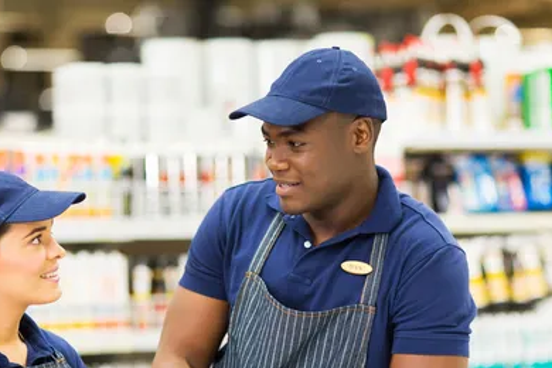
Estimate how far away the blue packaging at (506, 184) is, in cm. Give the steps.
Edges: (504, 157), (514, 211)
Real span: about 27.3 cm
Apparent span = sqrt((514 - 504)^2 + (211 - 157)^2) = 55 px
Focal length: about 1250 px
Depth = focal length * real span / apparent span = 1250 * 27.3 / 55 = 620.5 cm
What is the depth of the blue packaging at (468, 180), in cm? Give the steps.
Edges: (460, 154), (472, 212)
Real span: about 28.3 cm
Apparent span = sqrt((472 - 460)^2 + (212 - 154)^2) = 59 px
Depth = focal length * real span / apparent span = 1250 * 28.3 / 59 = 599.6 cm
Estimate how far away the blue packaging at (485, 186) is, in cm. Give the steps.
Edges: (479, 154), (490, 212)
Real span: about 28.3 cm
Apparent span = sqrt((490 - 479)^2 + (212 - 154)^2) = 59 px
Depth = focal length * real span / apparent span = 1250 * 28.3 / 59 = 599.6 cm
